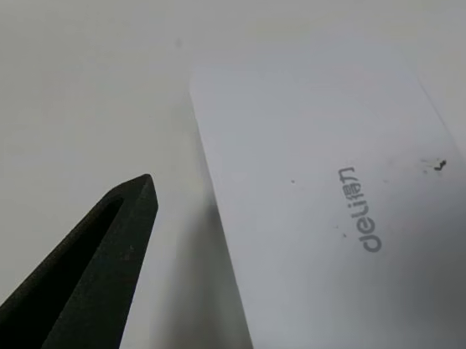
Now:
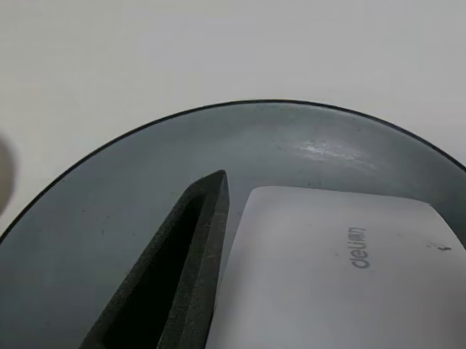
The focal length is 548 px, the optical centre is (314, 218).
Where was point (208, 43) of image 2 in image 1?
out of view
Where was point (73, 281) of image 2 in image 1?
out of view
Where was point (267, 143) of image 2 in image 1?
out of view
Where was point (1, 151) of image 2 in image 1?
out of view
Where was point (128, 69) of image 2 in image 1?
out of view
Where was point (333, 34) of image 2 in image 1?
out of view
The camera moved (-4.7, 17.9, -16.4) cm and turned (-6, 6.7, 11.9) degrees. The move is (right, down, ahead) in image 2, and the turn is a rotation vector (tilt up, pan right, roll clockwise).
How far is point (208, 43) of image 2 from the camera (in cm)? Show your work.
Match in image 1: out of view, so can't triangulate
Depth ≈ 29.1 cm
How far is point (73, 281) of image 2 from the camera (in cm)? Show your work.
Match in image 1: out of view, so can't triangulate
Depth ≈ 21.4 cm
